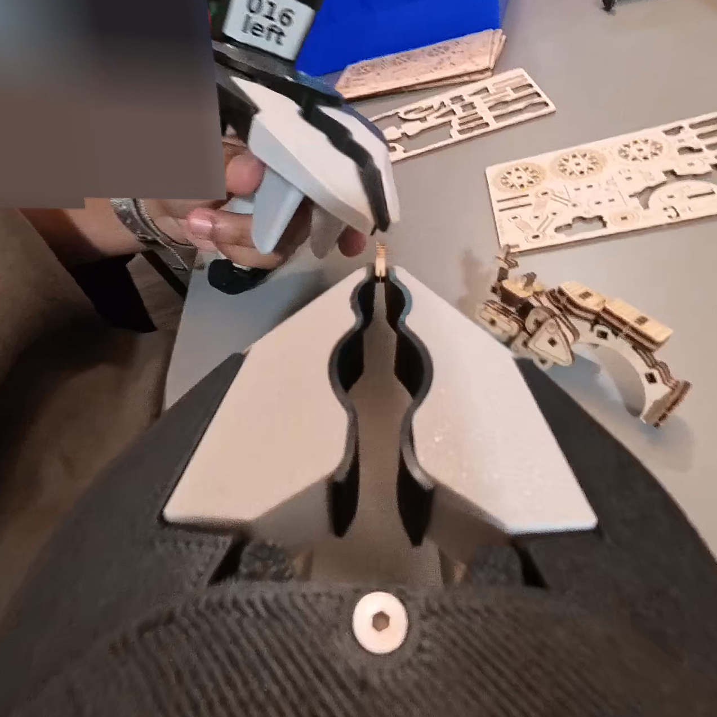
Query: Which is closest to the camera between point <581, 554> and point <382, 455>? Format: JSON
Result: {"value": "point <581, 554>"}
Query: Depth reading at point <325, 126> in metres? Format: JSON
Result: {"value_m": 0.193}
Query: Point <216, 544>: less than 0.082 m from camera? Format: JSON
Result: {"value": true}
